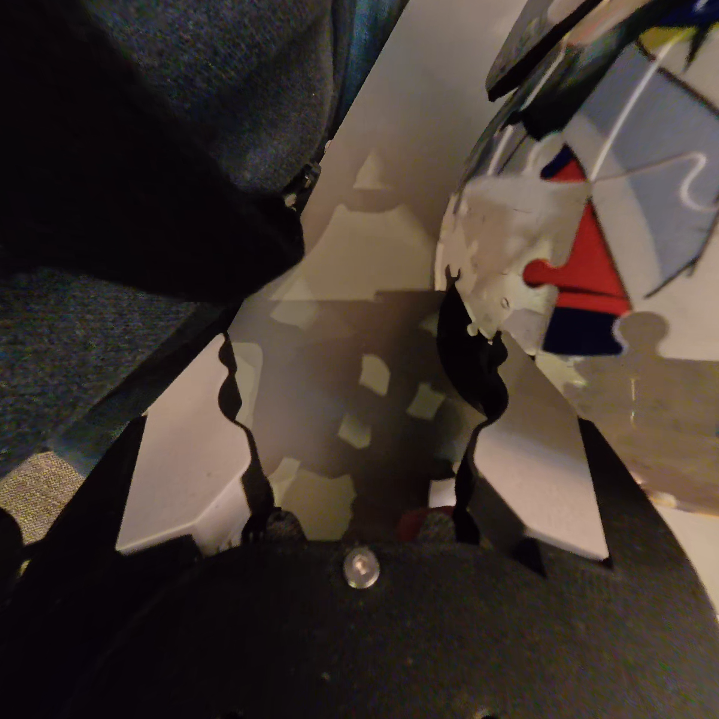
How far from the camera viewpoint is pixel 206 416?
83 millimetres

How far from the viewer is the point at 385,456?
5.48 inches

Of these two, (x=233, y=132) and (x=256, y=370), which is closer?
(x=233, y=132)

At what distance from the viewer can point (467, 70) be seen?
0.190 m

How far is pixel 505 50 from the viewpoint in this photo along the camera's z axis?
85mm

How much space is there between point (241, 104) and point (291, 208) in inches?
2.60

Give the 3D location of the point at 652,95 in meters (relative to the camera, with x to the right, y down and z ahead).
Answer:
(0.044, -0.039, 0.045)

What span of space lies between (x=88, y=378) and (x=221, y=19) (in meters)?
0.096

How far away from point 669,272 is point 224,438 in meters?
0.093

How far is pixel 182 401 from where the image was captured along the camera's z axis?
0.088m

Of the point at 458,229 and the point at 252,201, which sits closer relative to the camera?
the point at 458,229

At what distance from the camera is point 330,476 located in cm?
13.7

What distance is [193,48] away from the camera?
7.2 cm

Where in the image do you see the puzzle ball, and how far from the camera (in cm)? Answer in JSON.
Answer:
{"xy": [622, 241], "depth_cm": 5.0}

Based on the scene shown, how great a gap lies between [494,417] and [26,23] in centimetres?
12.2

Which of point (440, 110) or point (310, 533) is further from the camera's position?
point (440, 110)

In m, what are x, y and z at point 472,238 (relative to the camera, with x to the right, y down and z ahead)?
(0.029, -0.031, 0.077)

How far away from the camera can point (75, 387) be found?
7.9 centimetres
